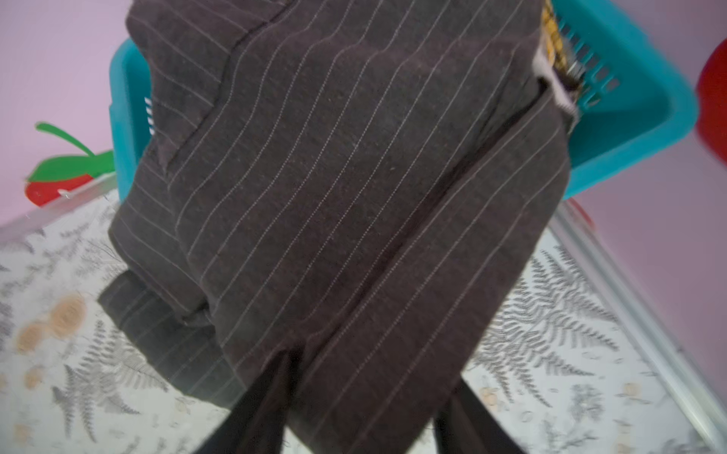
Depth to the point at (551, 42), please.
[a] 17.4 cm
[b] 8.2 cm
[a]

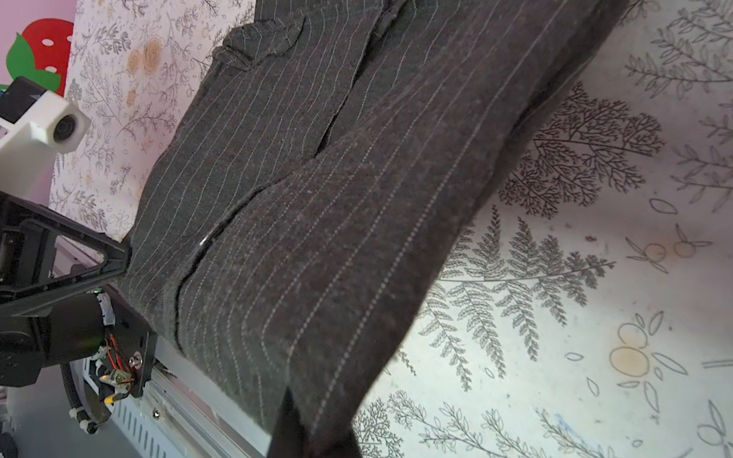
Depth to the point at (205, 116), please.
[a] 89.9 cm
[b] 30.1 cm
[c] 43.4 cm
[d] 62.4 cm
[b]

